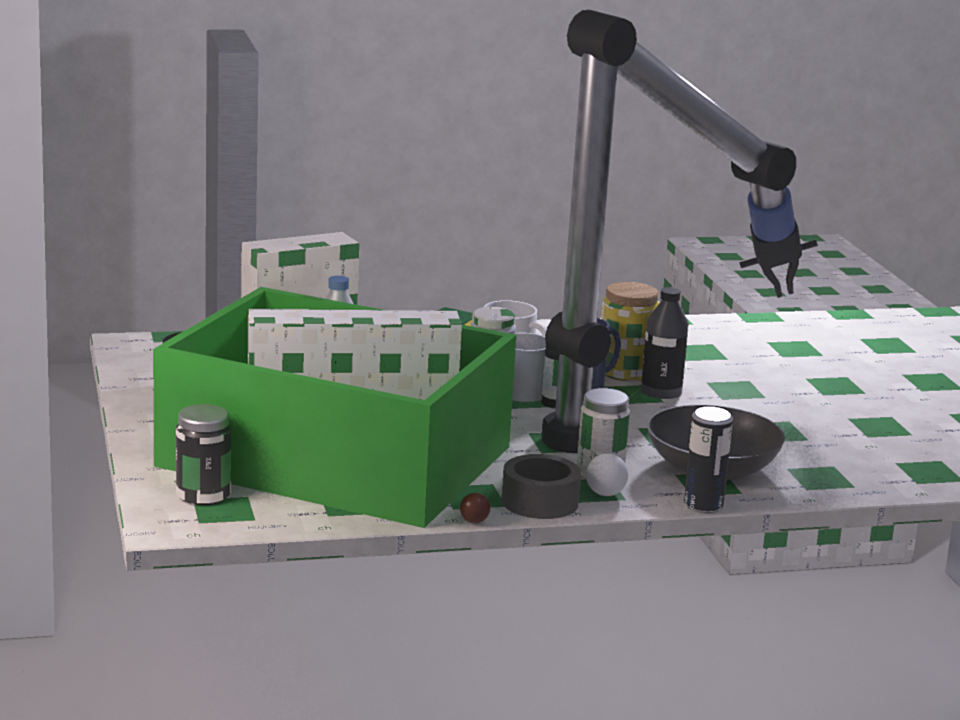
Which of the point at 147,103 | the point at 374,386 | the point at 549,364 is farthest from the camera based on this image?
the point at 147,103

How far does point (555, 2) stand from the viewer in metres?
5.271

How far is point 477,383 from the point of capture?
2.608 m

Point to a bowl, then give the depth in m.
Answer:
[745,443], 2.791 m

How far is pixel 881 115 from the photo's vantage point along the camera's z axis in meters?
5.608

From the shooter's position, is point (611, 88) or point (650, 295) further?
point (650, 295)

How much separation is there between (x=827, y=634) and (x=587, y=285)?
5.464ft

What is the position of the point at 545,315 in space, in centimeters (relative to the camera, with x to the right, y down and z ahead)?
(18.7, -12.7, 559.3)

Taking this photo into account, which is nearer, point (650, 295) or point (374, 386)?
point (374, 386)

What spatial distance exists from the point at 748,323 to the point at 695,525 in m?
0.808

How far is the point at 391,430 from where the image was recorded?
2.492 m

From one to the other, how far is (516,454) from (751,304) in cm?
157.6

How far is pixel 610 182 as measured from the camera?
549.3 centimetres

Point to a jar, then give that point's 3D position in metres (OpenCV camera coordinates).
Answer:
(603, 426), at (0.167, 0.090, 2.646)

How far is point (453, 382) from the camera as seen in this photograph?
2538 mm

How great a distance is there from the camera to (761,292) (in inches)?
169.32

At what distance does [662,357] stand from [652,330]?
4.4 centimetres

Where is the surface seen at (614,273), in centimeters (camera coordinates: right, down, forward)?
(38.4, -24.7, 559.5)

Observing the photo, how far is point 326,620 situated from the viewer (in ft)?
13.276
